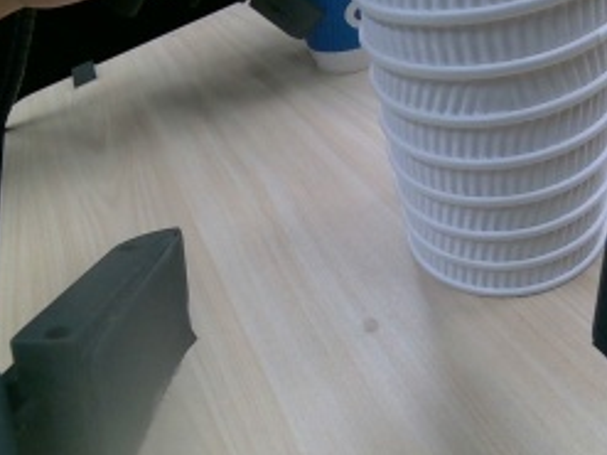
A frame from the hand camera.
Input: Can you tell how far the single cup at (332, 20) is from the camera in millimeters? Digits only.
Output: 318
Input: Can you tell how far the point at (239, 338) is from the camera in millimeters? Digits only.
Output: 213
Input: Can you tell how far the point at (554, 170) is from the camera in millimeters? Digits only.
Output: 152
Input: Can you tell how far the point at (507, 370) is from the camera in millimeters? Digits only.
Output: 169
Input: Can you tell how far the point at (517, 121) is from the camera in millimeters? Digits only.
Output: 138
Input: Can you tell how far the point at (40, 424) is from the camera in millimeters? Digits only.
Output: 69
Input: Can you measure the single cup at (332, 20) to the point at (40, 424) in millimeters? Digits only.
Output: 294
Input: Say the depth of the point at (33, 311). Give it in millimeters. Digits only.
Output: 264
